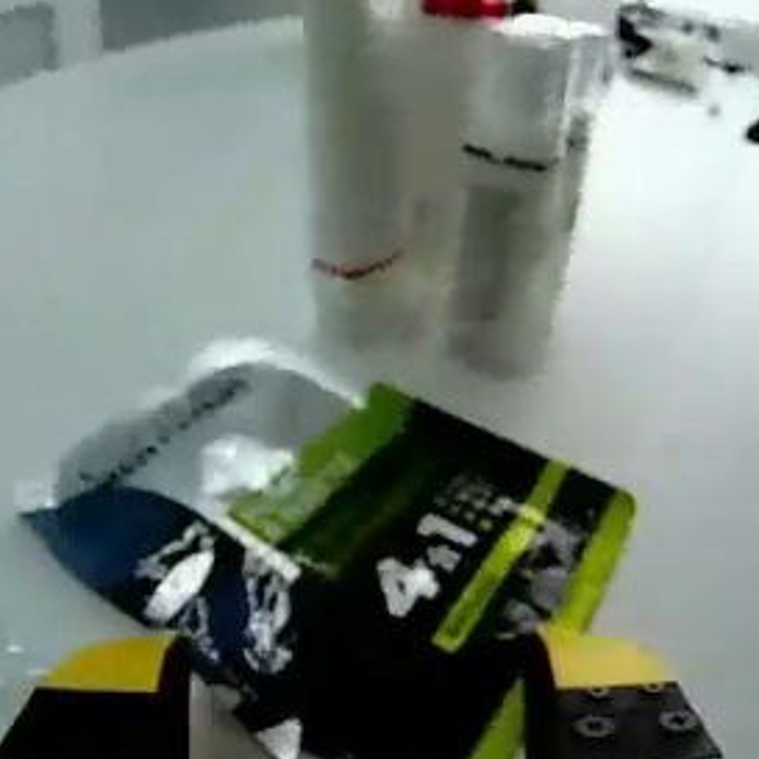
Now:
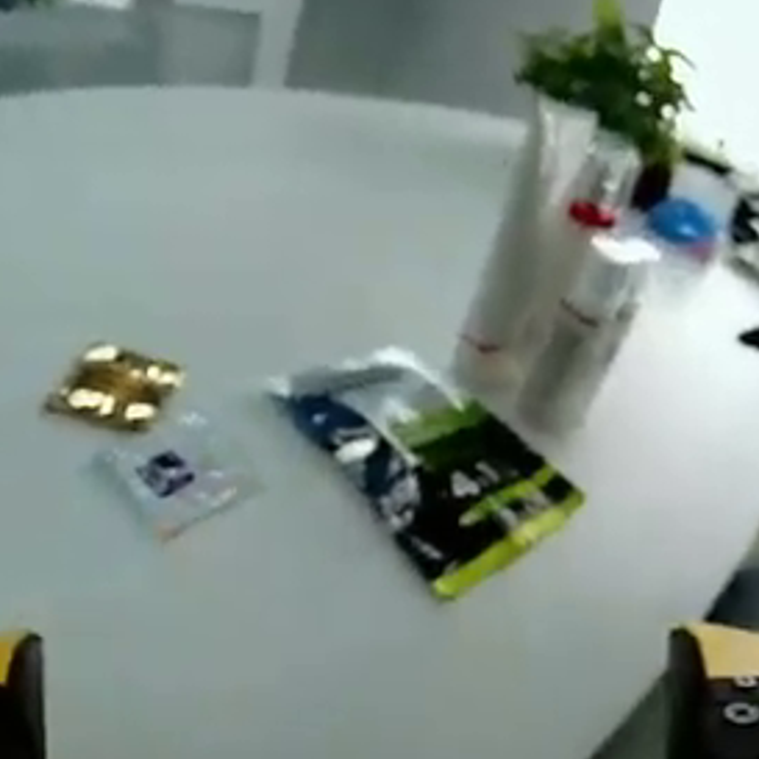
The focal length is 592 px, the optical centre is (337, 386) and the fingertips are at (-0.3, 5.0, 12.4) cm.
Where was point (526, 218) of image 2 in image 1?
[353, 41]
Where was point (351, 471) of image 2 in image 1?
[188, 632]
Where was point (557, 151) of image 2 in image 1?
out of view
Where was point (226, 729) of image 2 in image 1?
out of view
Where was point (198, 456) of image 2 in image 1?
out of view
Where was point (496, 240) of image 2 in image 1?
[314, 89]
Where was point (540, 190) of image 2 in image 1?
out of view
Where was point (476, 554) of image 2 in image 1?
[476, 739]
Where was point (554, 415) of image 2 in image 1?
[510, 340]
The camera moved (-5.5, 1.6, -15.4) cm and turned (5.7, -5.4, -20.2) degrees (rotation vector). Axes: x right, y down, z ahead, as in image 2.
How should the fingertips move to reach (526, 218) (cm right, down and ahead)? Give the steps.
Same point in image 1: (353, 41)
Lens distortion: too large to triangulate
Estimated depth ≈ 30.4 cm
Right of the camera ≈ 10.4 cm
Down from the camera ≈ -9.2 cm
Offset = (right, down, depth) - fingertips = (10.4, -9.2, 30.4) - (-0.3, 5.0, 12.4) = (10.7, -14.2, 18.0) cm
Between the fingers? no
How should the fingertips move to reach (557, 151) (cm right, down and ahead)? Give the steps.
Same point in image 1: out of view, so can't triangulate
Estimated depth ≈ 28.6 cm
Right of the camera ≈ 11.9 cm
Down from the camera ≈ -12.7 cm
Offset = (right, down, depth) - fingertips = (11.9, -12.7, 28.6) - (-0.3, 5.0, 12.4) = (12.2, -17.7, 16.2) cm
Between the fingers? no
